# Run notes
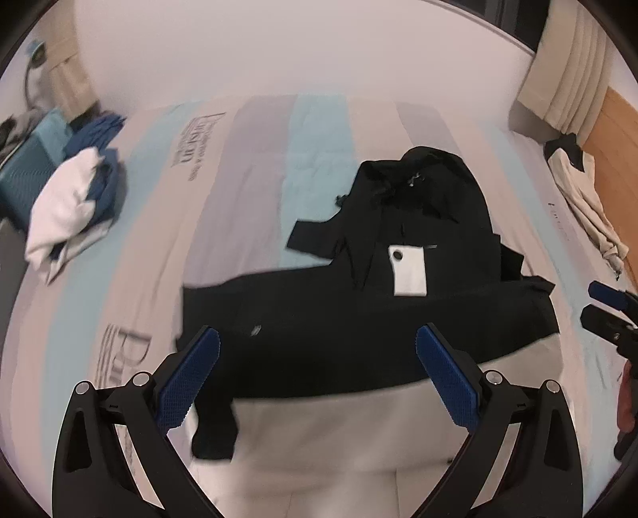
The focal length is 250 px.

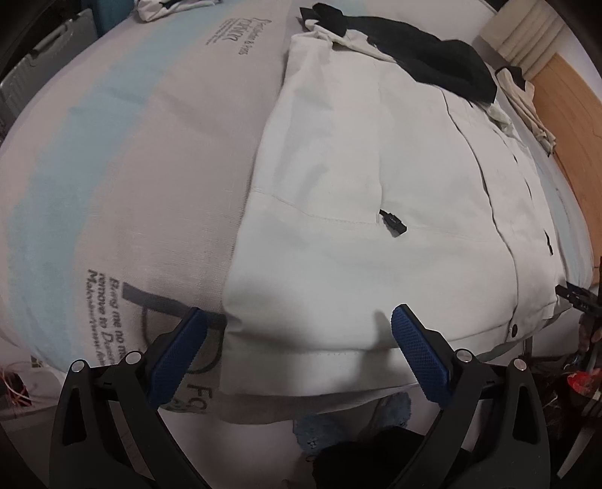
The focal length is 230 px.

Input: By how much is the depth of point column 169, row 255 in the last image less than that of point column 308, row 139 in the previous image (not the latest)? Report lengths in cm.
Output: 37.1 centimeters
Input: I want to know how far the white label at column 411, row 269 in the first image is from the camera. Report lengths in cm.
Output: 30.1 centimeters
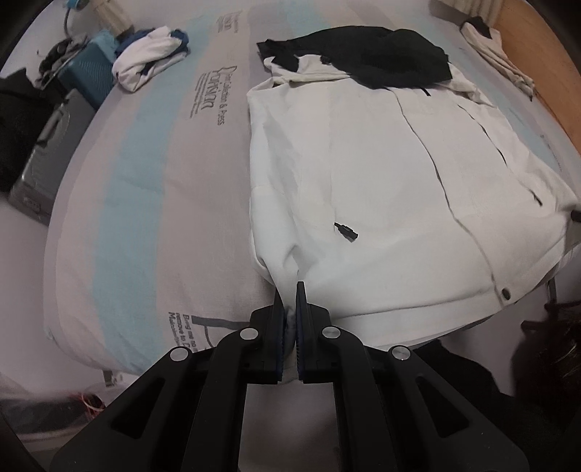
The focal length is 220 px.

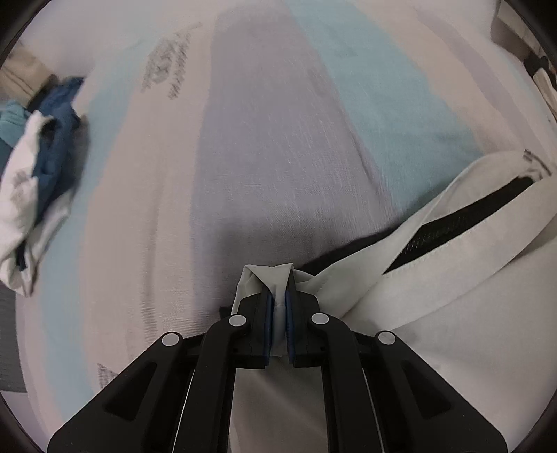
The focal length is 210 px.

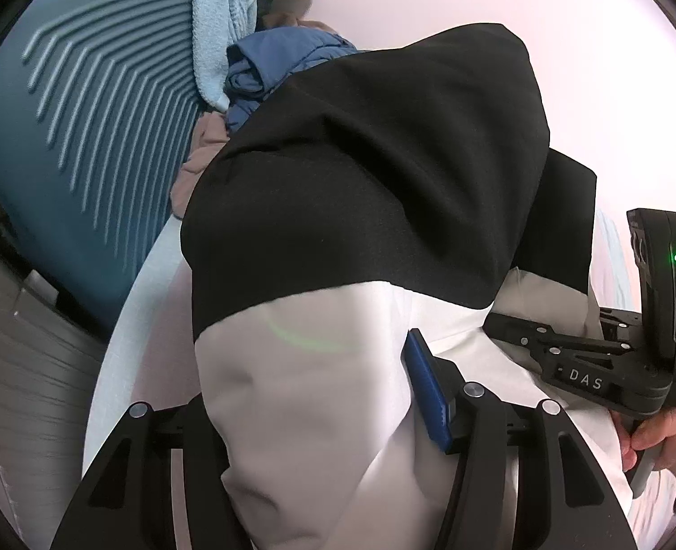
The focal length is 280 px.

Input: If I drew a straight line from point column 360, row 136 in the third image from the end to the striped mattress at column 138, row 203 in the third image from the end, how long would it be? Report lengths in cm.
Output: 33.0 centimeters
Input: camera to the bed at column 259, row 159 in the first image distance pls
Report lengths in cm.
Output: 45.0 centimeters
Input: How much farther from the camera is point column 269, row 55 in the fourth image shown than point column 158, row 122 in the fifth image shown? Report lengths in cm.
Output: 2.6 centimeters
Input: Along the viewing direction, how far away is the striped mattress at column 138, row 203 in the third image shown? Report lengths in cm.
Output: 27.6 centimeters
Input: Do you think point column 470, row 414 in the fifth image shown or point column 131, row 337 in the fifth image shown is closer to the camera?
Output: point column 470, row 414 in the fifth image shown
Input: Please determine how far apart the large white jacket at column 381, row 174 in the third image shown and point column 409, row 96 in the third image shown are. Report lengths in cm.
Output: 20.8 centimeters
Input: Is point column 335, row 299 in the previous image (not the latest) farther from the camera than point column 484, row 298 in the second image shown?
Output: nope
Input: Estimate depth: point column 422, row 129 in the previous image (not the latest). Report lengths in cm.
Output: 13.7 centimeters
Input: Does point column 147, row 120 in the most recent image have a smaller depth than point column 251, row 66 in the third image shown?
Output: yep
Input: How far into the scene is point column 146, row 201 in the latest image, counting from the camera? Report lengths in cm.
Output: 18.9 centimeters
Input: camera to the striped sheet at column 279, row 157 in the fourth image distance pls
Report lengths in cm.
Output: 14.3 centimeters
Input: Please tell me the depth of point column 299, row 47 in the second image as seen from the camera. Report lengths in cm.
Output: 19.2 centimeters
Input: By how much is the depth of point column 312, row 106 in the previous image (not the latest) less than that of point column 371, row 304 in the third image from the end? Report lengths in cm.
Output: 4.1 centimeters
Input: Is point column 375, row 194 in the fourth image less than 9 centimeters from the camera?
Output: nope
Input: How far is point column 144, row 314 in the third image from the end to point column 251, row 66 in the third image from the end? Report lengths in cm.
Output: 52.1 centimeters
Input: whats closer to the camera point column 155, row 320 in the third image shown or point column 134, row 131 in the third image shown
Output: point column 155, row 320 in the third image shown
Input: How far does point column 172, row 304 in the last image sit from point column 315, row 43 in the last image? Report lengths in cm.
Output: 31.0 centimeters
